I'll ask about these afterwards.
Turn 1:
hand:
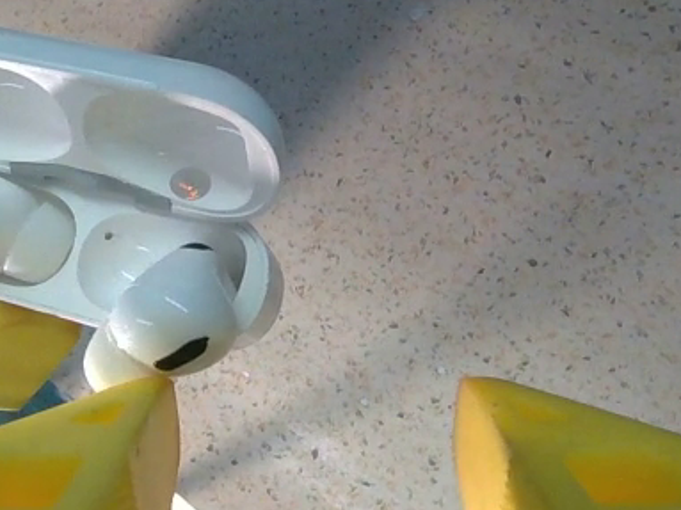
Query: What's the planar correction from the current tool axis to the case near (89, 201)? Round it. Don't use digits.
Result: three centimetres left, two centimetres up
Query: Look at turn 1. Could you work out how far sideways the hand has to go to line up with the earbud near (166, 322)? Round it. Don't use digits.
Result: two centimetres left
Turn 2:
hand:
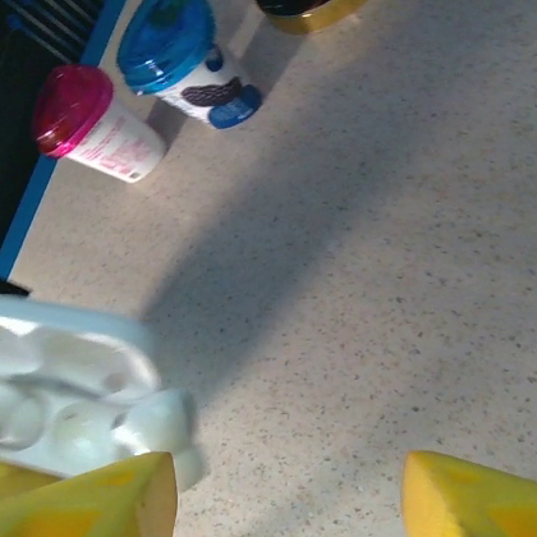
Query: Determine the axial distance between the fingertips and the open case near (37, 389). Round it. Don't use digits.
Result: three centimetres
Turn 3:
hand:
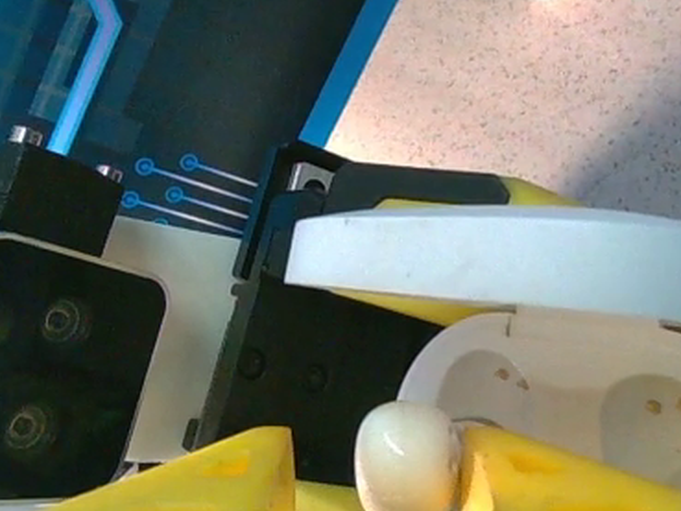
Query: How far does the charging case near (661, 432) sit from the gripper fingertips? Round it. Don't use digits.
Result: three centimetres
